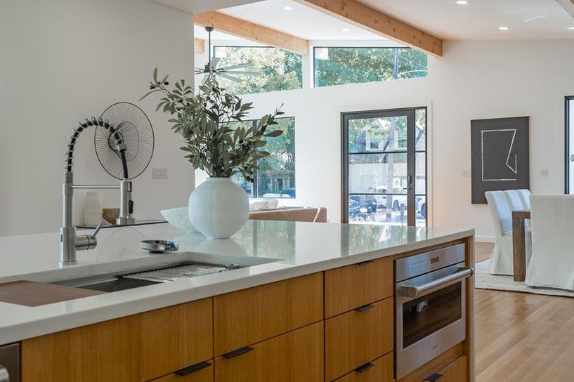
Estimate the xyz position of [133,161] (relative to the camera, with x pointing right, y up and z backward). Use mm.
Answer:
(-1339, 254, -5202)

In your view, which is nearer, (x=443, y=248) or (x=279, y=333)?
(x=279, y=333)

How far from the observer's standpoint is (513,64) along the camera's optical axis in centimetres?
888

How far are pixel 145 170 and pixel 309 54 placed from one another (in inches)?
246

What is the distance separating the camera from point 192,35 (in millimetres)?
5723

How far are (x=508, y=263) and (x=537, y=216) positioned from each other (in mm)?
846

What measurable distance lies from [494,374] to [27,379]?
2.83 m

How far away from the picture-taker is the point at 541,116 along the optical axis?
28.5ft

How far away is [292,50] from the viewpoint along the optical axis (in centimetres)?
1053

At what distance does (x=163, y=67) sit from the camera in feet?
17.8

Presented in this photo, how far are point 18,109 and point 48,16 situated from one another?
0.77m

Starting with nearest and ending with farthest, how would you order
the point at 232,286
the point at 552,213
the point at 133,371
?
the point at 133,371, the point at 232,286, the point at 552,213

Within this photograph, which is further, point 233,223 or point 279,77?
point 279,77

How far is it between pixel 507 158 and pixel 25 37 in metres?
6.99

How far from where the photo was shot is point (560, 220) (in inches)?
211

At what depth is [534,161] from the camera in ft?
28.8

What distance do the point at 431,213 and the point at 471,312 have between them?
732cm

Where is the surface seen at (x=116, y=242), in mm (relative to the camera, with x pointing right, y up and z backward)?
(-590, -179, -2077)

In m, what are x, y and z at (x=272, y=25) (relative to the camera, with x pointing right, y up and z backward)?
(-0.24, 2.68, -9.69)

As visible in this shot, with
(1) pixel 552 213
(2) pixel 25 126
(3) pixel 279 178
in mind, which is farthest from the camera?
(3) pixel 279 178

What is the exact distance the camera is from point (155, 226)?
2753 millimetres

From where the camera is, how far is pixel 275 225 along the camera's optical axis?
2798 mm

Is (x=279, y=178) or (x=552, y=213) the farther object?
(x=279, y=178)
